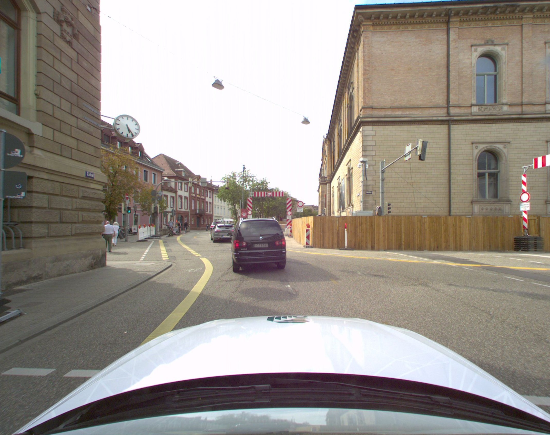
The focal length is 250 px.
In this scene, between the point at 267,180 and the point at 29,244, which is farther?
the point at 267,180

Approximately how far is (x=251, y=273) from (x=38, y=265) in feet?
18.1

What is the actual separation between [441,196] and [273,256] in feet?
57.4

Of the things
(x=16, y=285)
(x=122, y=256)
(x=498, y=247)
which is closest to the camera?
(x=16, y=285)

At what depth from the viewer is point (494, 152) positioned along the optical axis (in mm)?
18949

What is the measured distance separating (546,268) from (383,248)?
660 cm

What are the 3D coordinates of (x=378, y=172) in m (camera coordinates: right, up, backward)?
(8.15, 3.45, -19.33)

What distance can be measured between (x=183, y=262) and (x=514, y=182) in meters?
24.0

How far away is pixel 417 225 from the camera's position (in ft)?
46.2

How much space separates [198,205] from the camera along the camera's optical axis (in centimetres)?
6143

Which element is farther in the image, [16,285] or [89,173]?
[89,173]

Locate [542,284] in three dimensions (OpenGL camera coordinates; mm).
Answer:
(7036, -1737, -6247)

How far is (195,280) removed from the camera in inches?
275

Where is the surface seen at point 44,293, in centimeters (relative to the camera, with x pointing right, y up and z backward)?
(-506, -166, -565)

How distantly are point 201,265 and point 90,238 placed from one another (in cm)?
370

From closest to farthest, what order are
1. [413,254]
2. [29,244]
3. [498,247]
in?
[29,244] < [413,254] < [498,247]

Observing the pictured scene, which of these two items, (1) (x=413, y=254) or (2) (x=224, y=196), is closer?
(1) (x=413, y=254)

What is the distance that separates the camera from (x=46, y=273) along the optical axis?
22.5 feet

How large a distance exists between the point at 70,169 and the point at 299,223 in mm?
14552

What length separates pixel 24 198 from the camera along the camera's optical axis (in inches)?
172

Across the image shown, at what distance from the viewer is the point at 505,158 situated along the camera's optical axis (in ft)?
60.8

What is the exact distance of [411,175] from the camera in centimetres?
1911

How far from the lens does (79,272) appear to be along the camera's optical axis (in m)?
7.98
